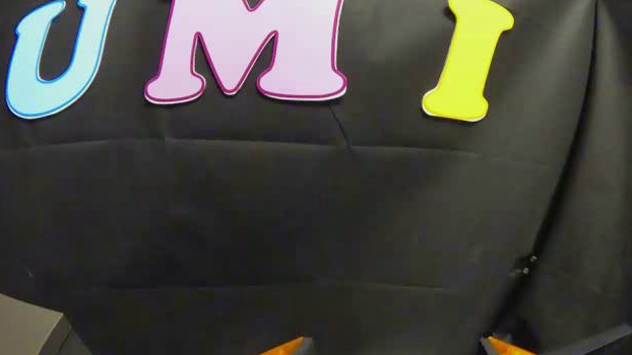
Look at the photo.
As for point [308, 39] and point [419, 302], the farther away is point [419, 302].
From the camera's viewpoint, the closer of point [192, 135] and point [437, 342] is point [192, 135].
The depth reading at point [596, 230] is 55.0 centimeters.
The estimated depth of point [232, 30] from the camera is 51.7 centimeters.
